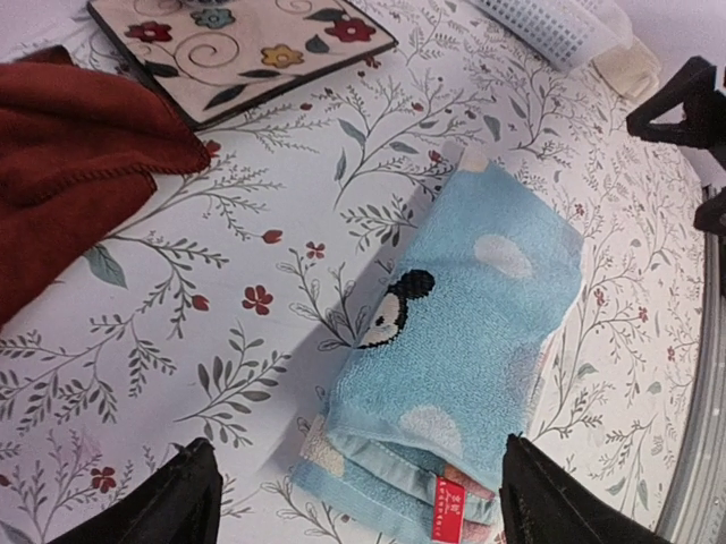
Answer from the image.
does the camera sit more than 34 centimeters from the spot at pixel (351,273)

no

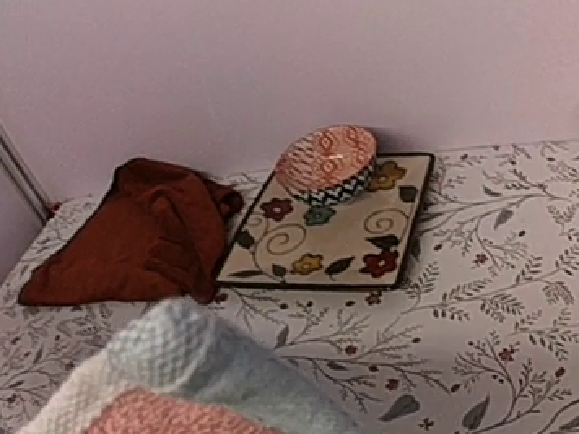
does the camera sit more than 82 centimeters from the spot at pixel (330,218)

no

